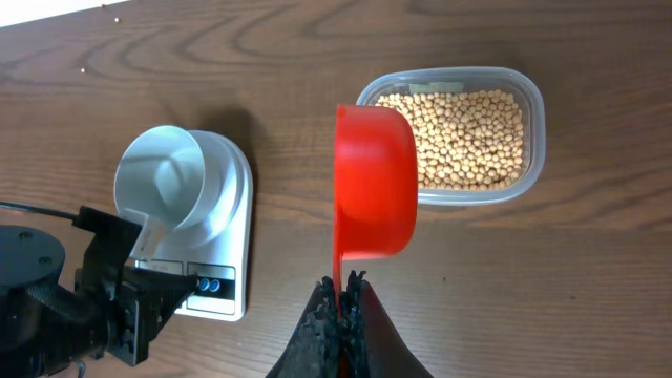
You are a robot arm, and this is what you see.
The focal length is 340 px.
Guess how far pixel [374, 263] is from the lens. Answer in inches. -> approximately 14.3 inches
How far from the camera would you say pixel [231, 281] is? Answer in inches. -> approximately 15.2 inches
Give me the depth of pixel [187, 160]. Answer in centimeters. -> approximately 40.4 centimeters
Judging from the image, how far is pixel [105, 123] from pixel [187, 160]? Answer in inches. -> approximately 8.4 inches
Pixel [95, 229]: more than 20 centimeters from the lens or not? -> yes
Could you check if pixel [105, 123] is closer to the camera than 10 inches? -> no
